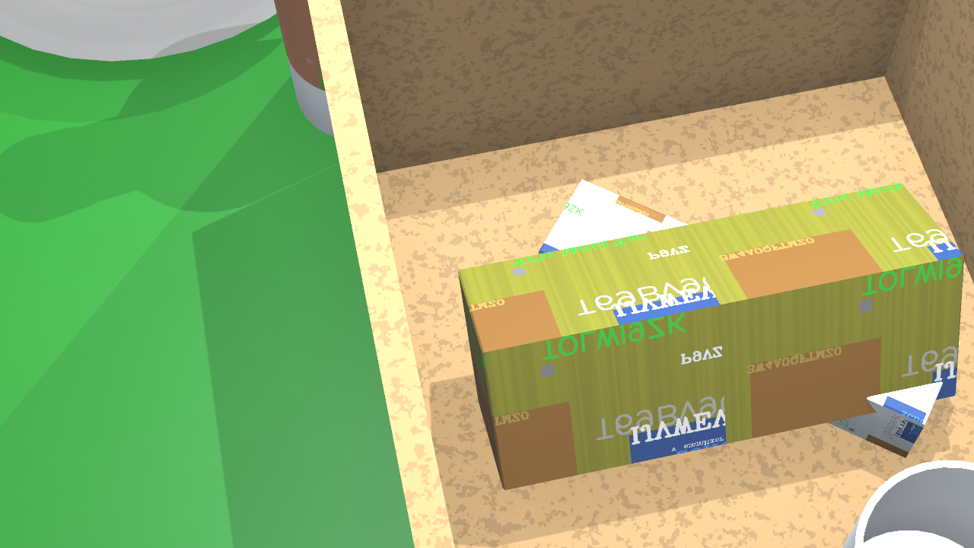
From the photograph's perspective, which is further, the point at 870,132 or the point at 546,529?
the point at 870,132

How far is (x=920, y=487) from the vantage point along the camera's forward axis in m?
0.601

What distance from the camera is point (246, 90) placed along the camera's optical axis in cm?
78.3

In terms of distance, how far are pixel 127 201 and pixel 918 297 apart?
15.35 inches

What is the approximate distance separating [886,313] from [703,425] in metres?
0.090

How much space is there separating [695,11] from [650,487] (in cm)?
22.2

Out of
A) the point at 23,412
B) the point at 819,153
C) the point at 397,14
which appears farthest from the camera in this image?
the point at 819,153

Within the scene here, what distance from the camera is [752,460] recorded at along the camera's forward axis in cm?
67.0

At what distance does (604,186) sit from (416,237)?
98mm

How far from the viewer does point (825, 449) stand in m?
0.671

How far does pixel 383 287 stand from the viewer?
52.8 cm

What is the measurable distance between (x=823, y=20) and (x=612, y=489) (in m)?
0.251

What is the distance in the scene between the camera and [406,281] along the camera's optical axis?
0.720m

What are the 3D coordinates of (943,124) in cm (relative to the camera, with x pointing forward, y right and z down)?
(71.0, 22.0, -7.2)

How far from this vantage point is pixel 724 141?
756 millimetres

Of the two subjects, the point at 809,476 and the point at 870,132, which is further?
the point at 870,132

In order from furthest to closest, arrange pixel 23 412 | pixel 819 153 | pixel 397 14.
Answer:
pixel 819 153 → pixel 23 412 → pixel 397 14

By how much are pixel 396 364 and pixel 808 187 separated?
1.011 feet

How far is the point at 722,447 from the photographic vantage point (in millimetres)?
673

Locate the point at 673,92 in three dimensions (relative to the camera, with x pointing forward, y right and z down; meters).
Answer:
(0.745, 0.094, -0.092)

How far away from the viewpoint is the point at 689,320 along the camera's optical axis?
60.3 cm

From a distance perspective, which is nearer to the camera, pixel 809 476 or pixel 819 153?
pixel 809 476

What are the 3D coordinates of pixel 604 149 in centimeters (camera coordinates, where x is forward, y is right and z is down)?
(75.5, 6.0, -6.4)
